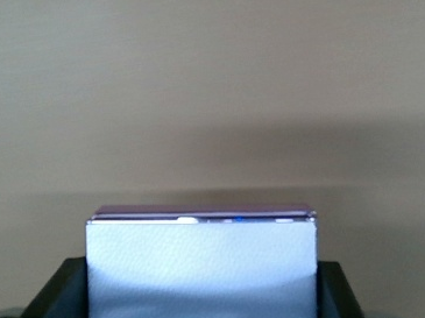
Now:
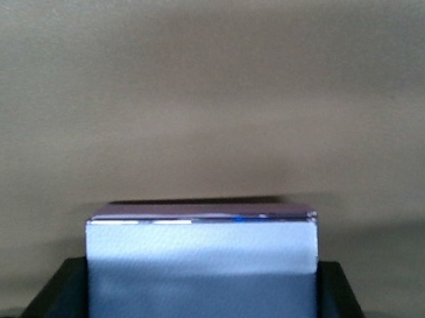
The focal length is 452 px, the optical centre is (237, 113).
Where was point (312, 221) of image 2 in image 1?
moved
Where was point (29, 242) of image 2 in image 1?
out of view
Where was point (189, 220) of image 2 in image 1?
moved
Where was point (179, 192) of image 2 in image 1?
out of view
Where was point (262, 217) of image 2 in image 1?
moved
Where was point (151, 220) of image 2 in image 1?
moved
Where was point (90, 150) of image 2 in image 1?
out of view
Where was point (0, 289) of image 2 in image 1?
out of view
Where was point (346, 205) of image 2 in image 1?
out of view
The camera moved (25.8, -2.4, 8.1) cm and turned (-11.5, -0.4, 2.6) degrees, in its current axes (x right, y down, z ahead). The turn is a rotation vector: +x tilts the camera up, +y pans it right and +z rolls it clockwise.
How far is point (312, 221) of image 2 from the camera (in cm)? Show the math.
In image 1: it moved, so can't triangulate
Depth: about 13.9 cm
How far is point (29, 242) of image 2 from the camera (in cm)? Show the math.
In image 1: out of view, so can't triangulate
Depth: about 16.0 cm
